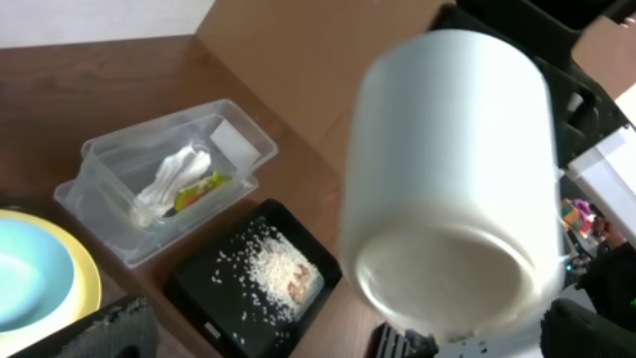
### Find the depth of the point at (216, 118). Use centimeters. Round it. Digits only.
75

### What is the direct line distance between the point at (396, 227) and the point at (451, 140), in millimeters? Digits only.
31

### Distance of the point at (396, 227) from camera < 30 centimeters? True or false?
True

